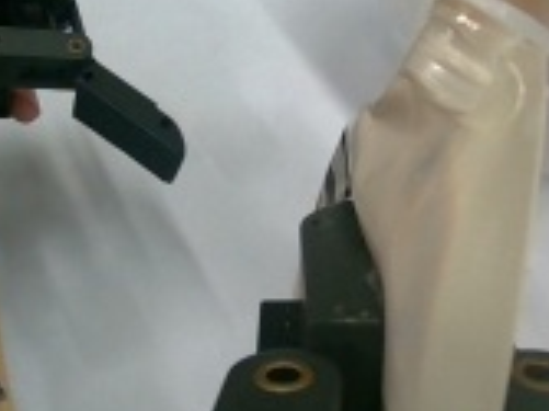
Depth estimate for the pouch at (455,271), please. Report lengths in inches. 2.7 in
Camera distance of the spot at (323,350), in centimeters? 8.0 cm
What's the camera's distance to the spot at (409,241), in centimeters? 7.6 cm
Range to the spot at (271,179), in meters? 0.271 m
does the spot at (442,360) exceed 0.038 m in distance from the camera yes
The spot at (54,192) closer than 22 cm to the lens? no
